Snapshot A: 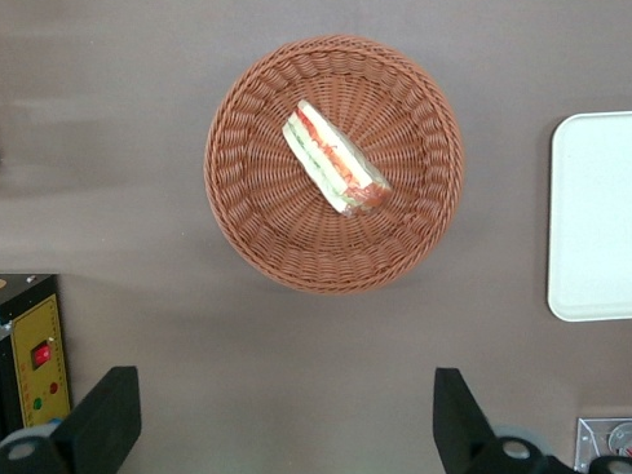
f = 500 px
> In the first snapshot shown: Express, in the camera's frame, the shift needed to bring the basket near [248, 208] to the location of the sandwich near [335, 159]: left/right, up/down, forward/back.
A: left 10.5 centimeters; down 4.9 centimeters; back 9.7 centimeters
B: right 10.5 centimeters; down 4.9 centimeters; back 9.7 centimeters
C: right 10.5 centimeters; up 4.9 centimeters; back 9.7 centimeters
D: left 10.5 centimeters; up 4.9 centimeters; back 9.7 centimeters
C: right 10.5 centimeters; up 4.9 centimeters; back 9.7 centimeters
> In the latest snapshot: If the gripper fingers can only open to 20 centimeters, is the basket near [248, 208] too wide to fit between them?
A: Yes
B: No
A: Yes
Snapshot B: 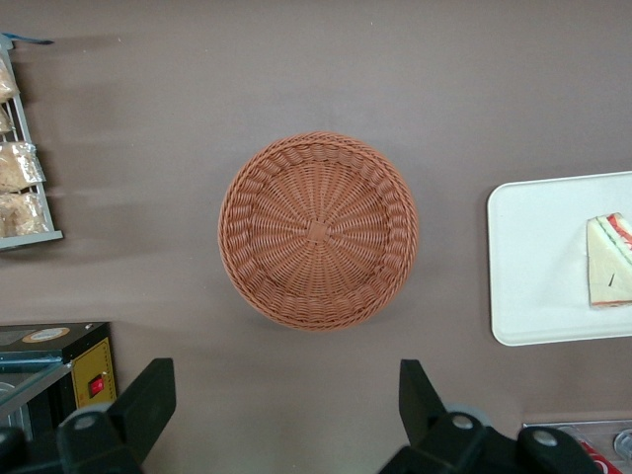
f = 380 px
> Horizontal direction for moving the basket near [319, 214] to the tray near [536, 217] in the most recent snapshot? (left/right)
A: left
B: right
B: right
